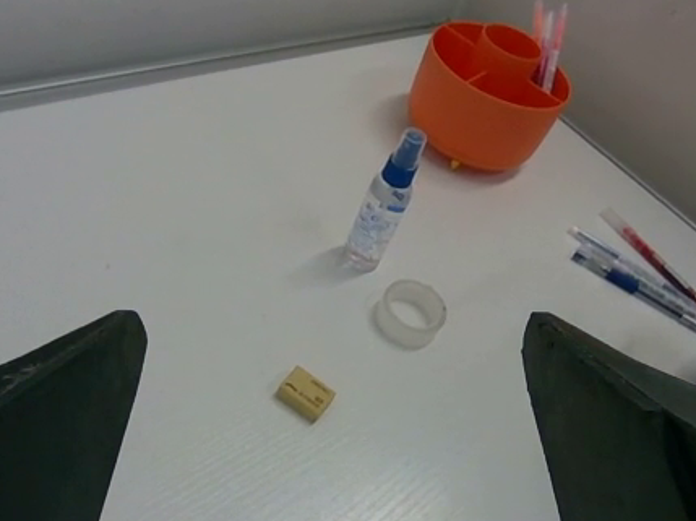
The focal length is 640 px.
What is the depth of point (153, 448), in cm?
36.5
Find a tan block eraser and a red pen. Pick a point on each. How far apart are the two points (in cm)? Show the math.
Tan block eraser: pixel (305, 393), depth: about 40.5 cm
Red pen: pixel (612, 218), depth: about 65.8 cm
Offset in the image plane: about 32.5 cm
Depth offset = 65.8 - 40.5 = 25.3 cm
Total distance = sqrt(offset in the image plane^2 + depth offset^2) = sqrt(32.5^2 + 25.3^2) = 41.2 cm
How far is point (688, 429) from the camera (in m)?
0.08
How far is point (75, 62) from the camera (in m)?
0.60
